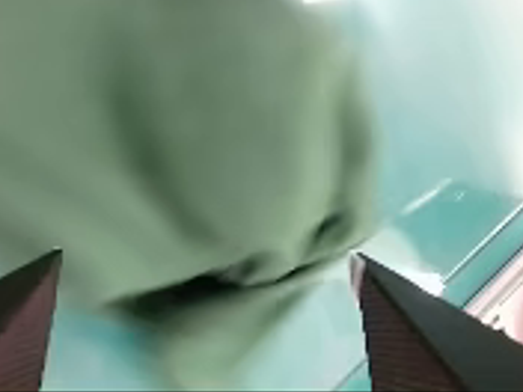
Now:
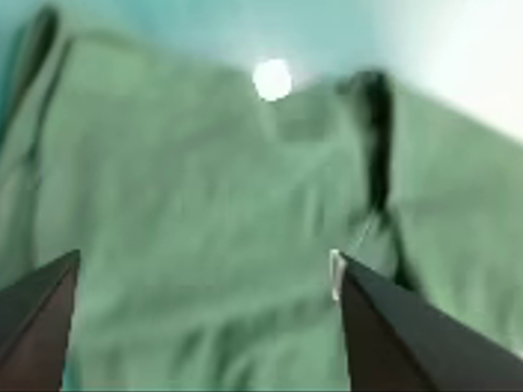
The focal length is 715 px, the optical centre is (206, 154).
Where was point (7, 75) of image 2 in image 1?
out of view
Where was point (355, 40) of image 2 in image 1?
out of view
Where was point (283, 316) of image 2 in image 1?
out of view
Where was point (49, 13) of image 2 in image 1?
out of view
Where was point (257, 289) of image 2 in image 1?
out of view
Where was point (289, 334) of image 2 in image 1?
out of view
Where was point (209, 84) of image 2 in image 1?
out of view
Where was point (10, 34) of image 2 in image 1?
out of view
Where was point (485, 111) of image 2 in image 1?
out of view
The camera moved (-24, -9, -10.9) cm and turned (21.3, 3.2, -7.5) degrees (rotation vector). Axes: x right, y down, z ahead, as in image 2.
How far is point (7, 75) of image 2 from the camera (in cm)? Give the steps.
In image 1: out of view, so can't triangulate
Depth ≈ 28.9 cm
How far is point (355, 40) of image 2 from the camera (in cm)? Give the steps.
In image 1: out of view, so can't triangulate
Depth ≈ 39.9 cm
